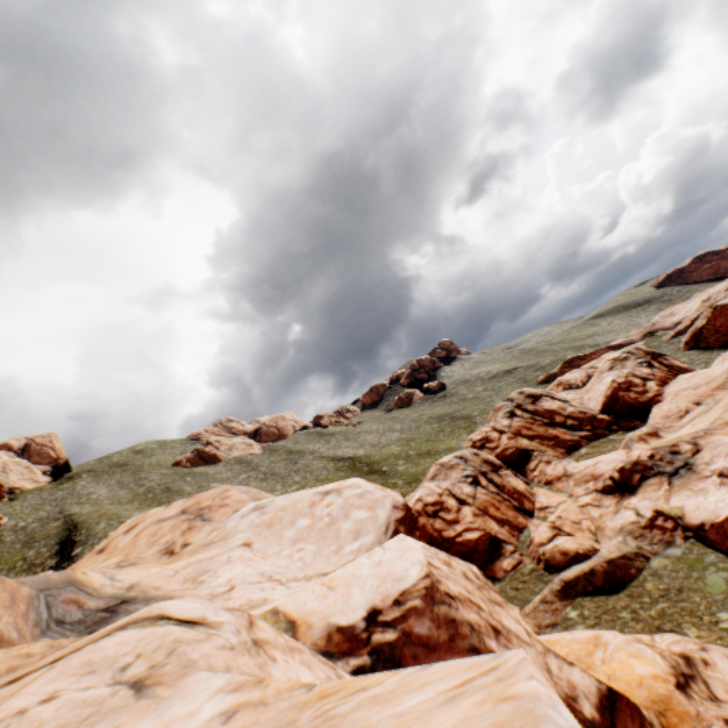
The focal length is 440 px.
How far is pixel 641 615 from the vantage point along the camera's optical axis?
1009 inches

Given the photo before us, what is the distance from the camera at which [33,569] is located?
187 ft

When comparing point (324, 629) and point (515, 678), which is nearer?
point (515, 678)

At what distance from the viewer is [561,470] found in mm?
43914

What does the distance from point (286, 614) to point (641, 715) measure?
431 inches

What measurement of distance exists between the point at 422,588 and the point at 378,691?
321 inches

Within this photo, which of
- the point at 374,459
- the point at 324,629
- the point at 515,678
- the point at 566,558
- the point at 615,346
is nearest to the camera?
the point at 515,678

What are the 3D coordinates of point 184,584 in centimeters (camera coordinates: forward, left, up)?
(1606, 650, -796)

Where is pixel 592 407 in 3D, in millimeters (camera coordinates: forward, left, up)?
(54847, -28407, -5403)

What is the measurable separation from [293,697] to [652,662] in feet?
58.3

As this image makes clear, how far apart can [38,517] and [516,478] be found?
245ft

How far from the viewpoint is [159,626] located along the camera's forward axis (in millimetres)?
7779

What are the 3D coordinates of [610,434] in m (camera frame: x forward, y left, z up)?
(48.91, -27.20, -7.81)

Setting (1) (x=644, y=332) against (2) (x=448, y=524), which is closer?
(2) (x=448, y=524)

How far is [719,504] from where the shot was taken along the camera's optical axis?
93.3 ft

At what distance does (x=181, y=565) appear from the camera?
18115mm

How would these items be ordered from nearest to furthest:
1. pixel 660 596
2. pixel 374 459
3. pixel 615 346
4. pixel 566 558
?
pixel 660 596 < pixel 566 558 < pixel 374 459 < pixel 615 346

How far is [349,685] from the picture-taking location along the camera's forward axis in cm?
437

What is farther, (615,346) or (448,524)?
(615,346)

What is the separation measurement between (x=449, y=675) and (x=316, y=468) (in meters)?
72.3

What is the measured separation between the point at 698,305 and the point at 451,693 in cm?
8844

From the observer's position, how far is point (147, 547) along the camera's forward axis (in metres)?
21.5

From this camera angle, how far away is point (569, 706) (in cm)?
1098
